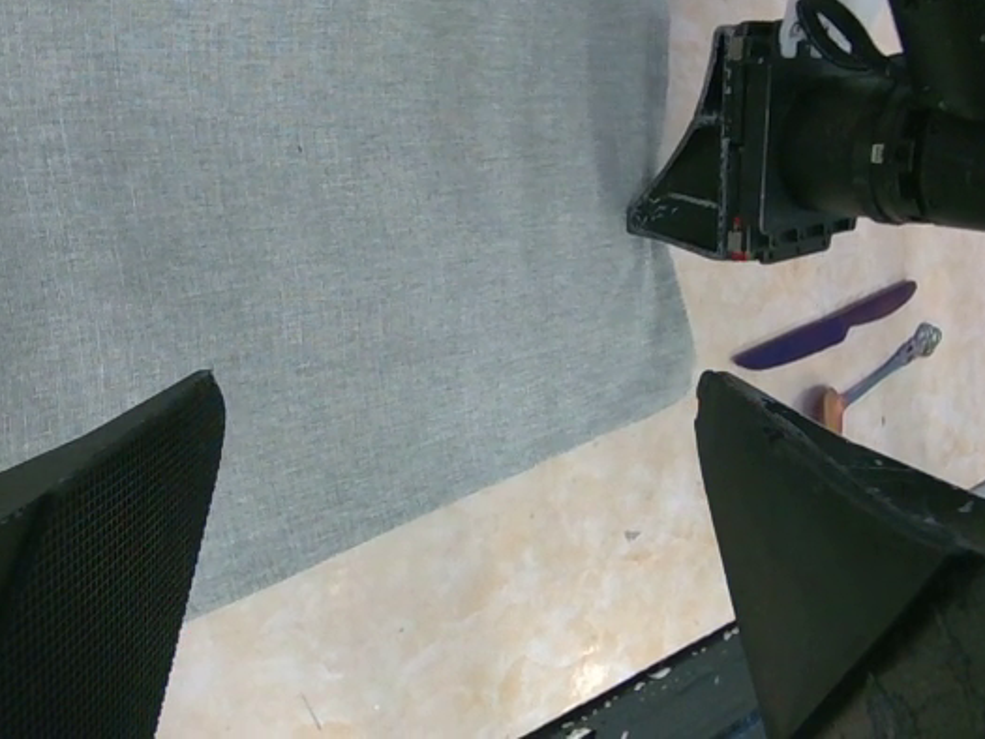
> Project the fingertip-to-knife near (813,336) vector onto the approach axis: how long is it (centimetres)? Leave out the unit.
23.6
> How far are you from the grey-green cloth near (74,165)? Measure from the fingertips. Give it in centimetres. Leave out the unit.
19.4
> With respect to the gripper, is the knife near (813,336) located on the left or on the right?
right
